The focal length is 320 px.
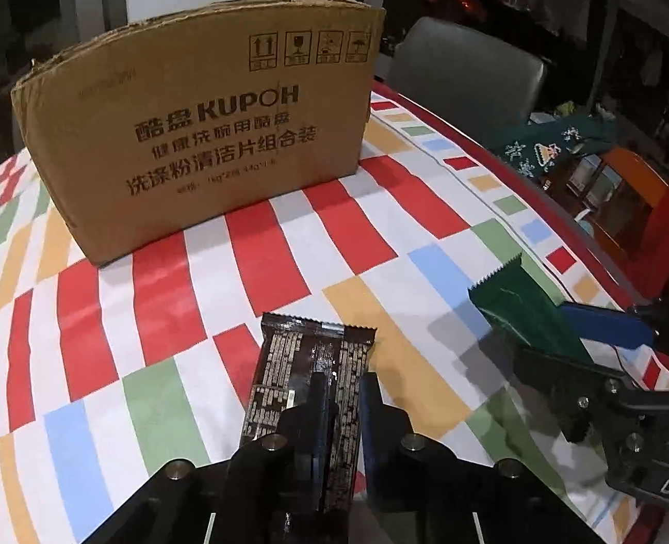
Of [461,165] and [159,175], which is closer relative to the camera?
[159,175]

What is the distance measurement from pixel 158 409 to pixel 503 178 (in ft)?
1.231

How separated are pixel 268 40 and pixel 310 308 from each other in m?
0.163

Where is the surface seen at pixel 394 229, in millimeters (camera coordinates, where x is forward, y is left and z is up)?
(237, -45, 33)

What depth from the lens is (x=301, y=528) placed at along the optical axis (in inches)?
4.08

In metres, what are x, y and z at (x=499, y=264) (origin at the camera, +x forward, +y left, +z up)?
(0.227, -0.130, 0.009)

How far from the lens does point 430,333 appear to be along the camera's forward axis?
0.184 metres

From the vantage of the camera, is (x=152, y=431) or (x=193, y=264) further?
(x=193, y=264)

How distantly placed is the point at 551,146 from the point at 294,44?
545mm

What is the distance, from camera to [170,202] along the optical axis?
19.5cm

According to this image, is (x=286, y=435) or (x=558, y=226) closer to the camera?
(x=286, y=435)

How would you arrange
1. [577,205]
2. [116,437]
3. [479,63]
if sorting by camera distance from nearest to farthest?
[116,437]
[577,205]
[479,63]

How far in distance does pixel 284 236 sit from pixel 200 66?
0.426 ft

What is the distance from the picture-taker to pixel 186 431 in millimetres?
136

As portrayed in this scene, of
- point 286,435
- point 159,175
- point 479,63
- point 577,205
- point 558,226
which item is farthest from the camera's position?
point 479,63

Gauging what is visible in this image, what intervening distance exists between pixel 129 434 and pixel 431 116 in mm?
467

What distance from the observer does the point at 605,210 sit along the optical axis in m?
0.458

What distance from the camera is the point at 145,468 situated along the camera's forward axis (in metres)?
0.119

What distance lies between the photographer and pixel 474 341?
0.599ft

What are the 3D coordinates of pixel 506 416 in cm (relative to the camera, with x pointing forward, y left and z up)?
(15.3, -10.2, -8.3)

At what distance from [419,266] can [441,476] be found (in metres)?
0.168

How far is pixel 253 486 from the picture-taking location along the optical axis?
59 mm

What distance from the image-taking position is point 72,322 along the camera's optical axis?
0.164 m
